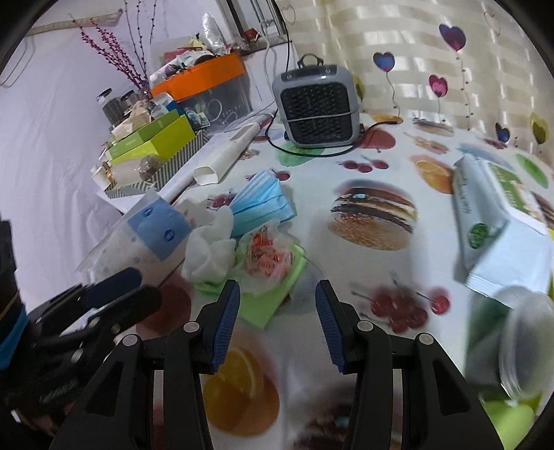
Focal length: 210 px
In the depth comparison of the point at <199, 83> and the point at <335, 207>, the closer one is the point at <335, 207>.
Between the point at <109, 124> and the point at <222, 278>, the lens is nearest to the point at <222, 278>.
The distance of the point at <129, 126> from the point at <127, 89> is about 23.0 inches.
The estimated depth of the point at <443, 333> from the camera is 4.3 inches.
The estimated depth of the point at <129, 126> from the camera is 16.0 inches.
